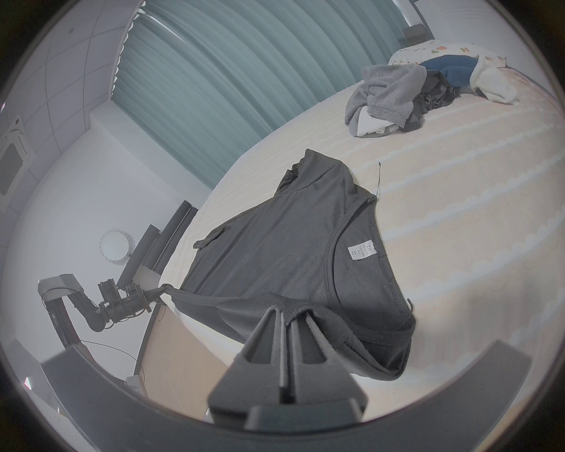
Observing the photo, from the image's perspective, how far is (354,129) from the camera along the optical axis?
0.321m

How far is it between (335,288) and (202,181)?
284.9cm

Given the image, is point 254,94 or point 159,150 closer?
point 254,94

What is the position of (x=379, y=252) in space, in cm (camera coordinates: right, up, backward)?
(11.3, -3.1, -15.7)

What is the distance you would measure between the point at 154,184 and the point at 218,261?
8.045ft

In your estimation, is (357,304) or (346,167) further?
(346,167)

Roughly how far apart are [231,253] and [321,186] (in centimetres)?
26.7

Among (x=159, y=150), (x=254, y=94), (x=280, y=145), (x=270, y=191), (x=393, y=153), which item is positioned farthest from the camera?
(x=159, y=150)

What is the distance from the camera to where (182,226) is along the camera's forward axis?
2.110 metres

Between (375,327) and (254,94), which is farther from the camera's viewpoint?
(254,94)

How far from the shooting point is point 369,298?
13.6 cm

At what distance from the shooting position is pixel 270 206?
0.377m

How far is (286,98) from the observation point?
1179 mm

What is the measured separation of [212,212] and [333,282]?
0.761 metres

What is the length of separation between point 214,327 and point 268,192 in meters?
0.379

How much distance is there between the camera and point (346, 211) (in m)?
0.218

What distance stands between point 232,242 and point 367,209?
32.8cm

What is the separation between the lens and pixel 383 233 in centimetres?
17.0

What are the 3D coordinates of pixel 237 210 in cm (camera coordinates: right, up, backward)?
(-15.8, 5.5, -53.1)

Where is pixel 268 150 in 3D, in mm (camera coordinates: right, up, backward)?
(-81, 435, -823)

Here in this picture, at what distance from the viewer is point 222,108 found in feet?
4.433

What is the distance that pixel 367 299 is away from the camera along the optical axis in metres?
0.136

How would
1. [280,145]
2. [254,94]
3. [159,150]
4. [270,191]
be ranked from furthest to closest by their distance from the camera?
1. [159,150]
2. [254,94]
3. [280,145]
4. [270,191]
